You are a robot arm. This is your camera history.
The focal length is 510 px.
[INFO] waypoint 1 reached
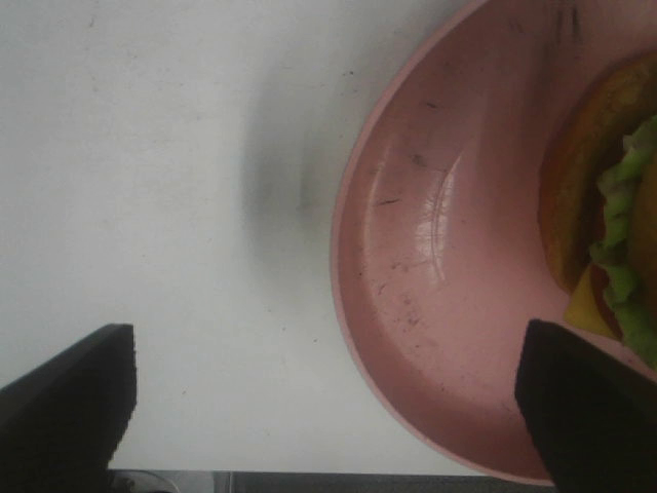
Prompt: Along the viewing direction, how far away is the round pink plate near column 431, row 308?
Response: Its depth is about 8.7in.

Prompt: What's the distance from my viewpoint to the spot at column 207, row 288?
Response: Maybe 8.3in.

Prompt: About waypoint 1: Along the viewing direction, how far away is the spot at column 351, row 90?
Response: 7.7in.

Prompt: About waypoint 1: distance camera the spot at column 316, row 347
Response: Roughly 8.8in.

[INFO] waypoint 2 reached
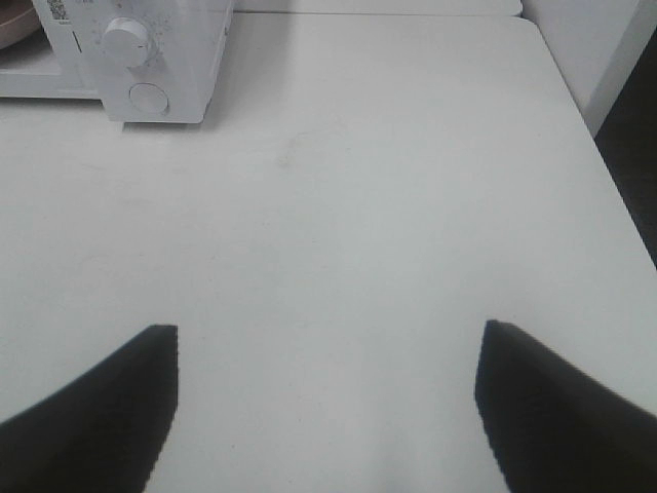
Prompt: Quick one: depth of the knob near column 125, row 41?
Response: Somewhere near 16.8in.

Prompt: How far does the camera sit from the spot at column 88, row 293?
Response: About 15.8in.

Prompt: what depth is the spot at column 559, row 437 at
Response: It's roughly 3.4in from the lens.

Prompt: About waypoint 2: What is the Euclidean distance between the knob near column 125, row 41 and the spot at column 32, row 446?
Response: They're about 16.6in apart.

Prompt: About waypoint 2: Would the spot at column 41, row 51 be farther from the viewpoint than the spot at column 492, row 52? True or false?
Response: False.

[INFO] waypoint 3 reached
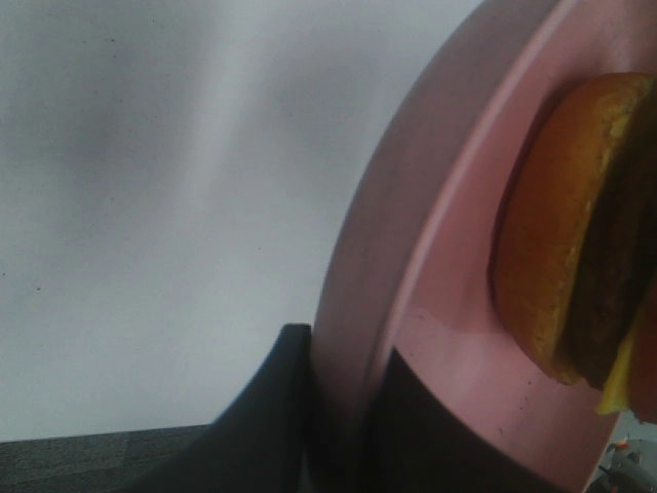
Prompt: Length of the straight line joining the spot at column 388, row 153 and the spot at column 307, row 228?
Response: Around 9.1in, point to point.

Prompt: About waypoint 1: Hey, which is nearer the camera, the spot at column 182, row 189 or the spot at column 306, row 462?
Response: The spot at column 182, row 189, by the look of it.

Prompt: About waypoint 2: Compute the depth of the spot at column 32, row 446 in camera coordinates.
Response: The spot at column 32, row 446 sits about 2.7in away.

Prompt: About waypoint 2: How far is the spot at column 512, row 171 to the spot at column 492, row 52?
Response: The distance is about 8.3in.

